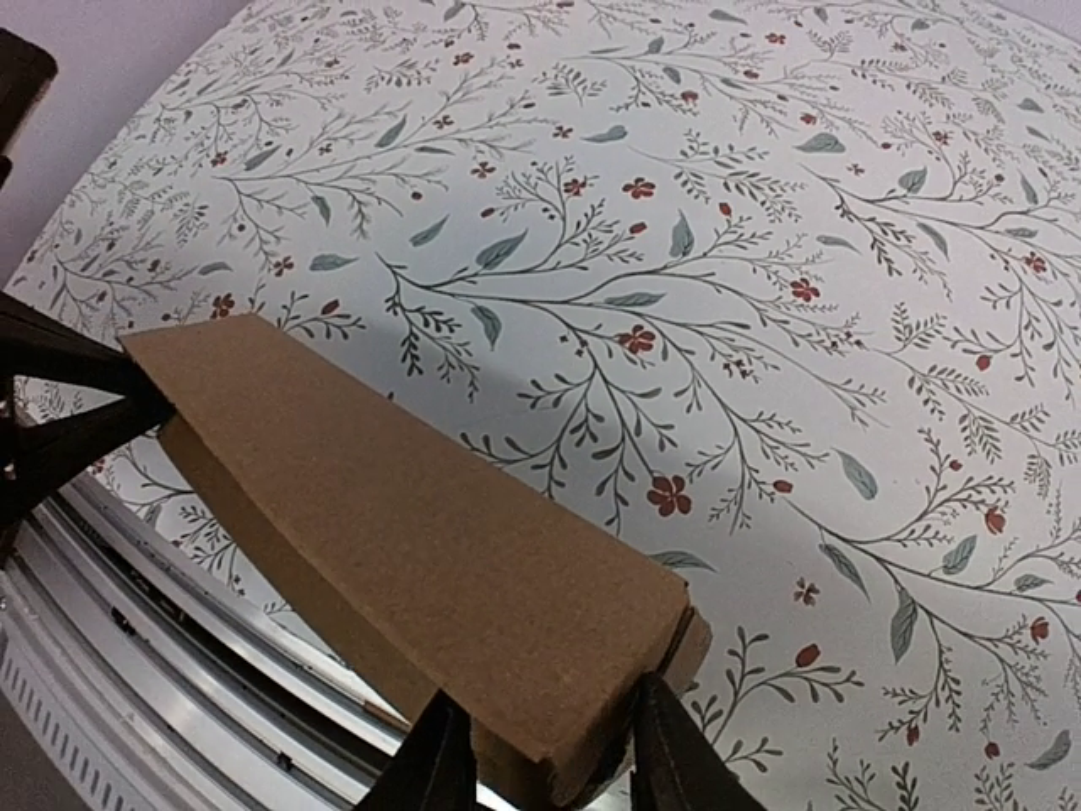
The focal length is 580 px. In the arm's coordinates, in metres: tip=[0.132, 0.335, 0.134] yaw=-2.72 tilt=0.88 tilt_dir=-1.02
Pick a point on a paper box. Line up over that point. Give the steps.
Paper box: pixel (451, 582)
Spot straight below the gripper: (549, 699)
Error right in the picture ≈ -0.017 m
Error up in the picture ≈ 0.022 m
Picture right, in the arm's axes = (cos(yaw), sin(yaw)) = (cos(-2.72), sin(-2.72)) = (-0.912, -0.409)
Picture up, in the arm's axes = (-sin(yaw), cos(yaw)) = (0.409, -0.912)
Move = error right × picture right + error up × picture up = -0.017 × (-0.912, -0.409) + 0.022 × (0.409, -0.912) = (0.025, -0.013) m
New position = tip + move = (0.132, 0.335) + (0.025, -0.013) = (0.157, 0.322) m
Distance to move = √(0.025² + (-0.013)²) = 0.028 m
Lined up before the move (within 0.02 m)? 0.028 ≥ 0.02, so no
